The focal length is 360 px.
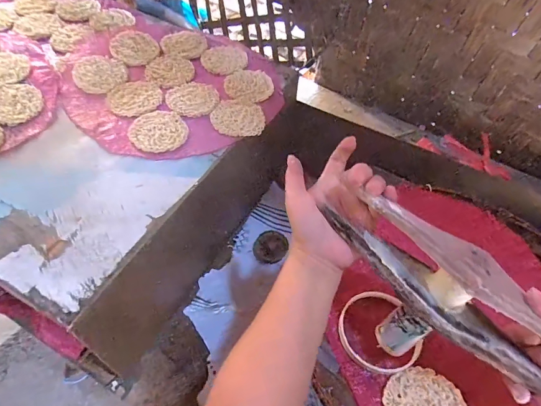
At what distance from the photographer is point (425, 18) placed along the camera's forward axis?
66.2 centimetres

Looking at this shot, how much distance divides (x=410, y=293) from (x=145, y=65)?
1.765 feet

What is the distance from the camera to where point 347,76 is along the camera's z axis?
2.729 feet

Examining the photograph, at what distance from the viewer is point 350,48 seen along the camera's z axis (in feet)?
2.560

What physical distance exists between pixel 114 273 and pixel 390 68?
67.2 cm

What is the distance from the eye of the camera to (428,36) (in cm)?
67.7

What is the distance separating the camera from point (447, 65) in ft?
2.281

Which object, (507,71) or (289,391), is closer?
(289,391)

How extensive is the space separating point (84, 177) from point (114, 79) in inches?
7.82

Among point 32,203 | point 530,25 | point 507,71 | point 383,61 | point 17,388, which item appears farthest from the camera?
point 17,388

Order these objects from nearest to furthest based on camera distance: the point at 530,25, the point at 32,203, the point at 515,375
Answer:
the point at 515,375 < the point at 32,203 < the point at 530,25

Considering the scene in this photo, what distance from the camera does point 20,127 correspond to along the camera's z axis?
503mm

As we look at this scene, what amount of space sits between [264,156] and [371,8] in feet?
1.165

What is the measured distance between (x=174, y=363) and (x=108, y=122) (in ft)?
1.236

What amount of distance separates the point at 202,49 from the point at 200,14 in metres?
0.293

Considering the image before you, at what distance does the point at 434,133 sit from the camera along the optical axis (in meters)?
0.802

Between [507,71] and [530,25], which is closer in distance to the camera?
[530,25]

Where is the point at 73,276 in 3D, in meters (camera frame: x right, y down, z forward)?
(-0.208, 0.077, 0.381)

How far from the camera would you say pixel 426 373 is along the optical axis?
372 mm

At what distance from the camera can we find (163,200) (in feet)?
1.483

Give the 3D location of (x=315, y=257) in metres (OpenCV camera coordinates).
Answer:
(0.043, 0.052, 0.342)

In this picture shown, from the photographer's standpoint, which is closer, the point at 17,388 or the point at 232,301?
the point at 232,301

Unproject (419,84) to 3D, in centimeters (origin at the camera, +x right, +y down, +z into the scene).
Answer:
(31.1, -24.7, 75.2)
